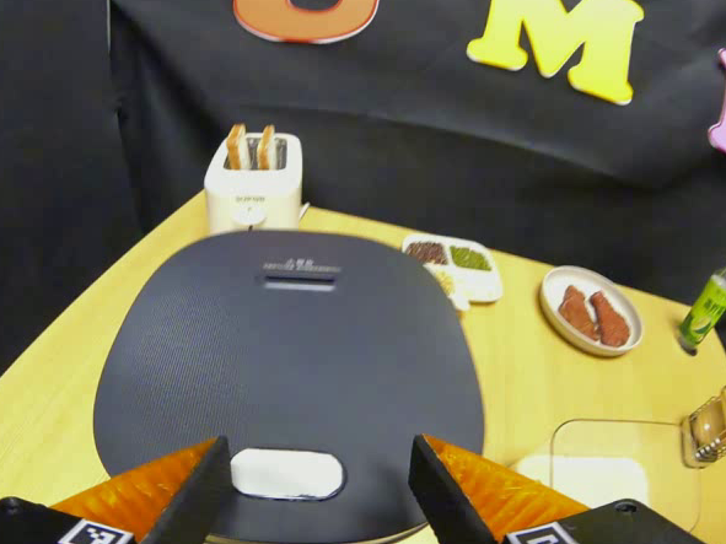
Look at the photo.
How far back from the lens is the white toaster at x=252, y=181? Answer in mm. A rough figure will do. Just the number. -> 429
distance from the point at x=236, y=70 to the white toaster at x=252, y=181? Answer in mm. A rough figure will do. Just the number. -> 406
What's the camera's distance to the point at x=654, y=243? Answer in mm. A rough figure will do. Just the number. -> 683
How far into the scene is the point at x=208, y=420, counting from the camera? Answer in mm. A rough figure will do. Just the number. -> 165
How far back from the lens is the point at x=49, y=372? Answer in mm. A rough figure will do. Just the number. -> 320
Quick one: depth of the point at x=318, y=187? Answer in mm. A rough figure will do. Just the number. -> 766
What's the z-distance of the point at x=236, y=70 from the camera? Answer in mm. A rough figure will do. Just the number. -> 640
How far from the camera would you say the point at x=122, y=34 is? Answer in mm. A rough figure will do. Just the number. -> 566
